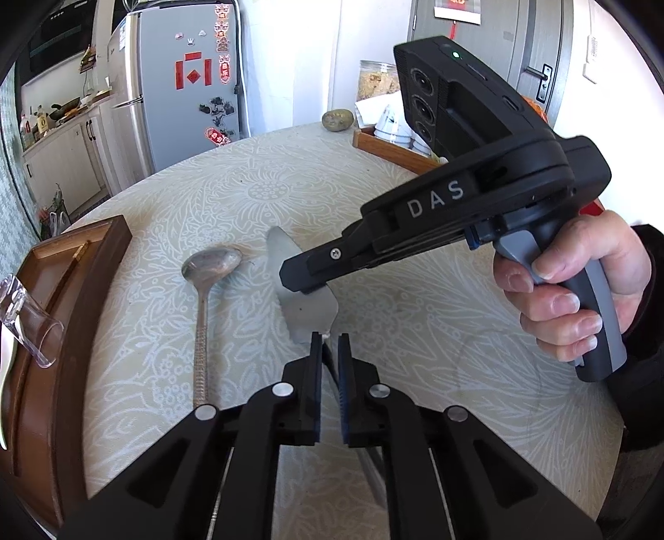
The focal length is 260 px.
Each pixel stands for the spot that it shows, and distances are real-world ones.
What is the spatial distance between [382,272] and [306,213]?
0.305 ft

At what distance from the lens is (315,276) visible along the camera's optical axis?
13.0cm

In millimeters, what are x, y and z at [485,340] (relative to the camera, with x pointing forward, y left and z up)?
(148, -107, -45)

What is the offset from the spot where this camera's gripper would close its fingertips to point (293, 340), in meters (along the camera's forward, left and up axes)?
(0.008, 0.020, -0.002)

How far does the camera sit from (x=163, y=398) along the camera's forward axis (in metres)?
0.108

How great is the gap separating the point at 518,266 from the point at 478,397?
0.082 metres

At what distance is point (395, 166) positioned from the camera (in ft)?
1.067

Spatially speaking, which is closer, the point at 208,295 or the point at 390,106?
the point at 208,295

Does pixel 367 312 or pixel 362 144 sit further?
pixel 362 144

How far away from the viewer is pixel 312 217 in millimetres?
225

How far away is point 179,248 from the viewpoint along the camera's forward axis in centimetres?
18.8

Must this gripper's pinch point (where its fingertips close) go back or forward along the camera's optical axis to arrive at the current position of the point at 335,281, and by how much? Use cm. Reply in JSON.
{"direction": "forward", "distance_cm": 4.6}

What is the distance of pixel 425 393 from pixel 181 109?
0.896 m

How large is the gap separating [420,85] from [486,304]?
158 millimetres

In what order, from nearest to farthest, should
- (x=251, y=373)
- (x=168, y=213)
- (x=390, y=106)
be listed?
(x=251, y=373) → (x=168, y=213) → (x=390, y=106)

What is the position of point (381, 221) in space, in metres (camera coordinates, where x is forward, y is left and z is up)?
(0.091, -0.019, 0.020)

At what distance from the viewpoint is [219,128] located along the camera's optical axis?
2.386ft

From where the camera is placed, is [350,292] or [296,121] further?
[296,121]

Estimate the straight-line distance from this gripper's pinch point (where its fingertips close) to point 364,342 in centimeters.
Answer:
2.6

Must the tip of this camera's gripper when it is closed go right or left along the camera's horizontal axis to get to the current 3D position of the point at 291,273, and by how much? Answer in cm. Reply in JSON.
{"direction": "left", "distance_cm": 2.0}

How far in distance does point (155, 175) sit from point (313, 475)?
0.396 meters

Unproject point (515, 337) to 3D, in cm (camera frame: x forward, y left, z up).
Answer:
(15.0, -13.9, -4.7)

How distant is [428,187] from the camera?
7.8 cm

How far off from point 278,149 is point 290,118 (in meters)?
0.509

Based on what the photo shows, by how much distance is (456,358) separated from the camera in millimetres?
140

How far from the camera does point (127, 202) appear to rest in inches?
9.39

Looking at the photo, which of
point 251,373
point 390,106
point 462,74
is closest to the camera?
point 462,74
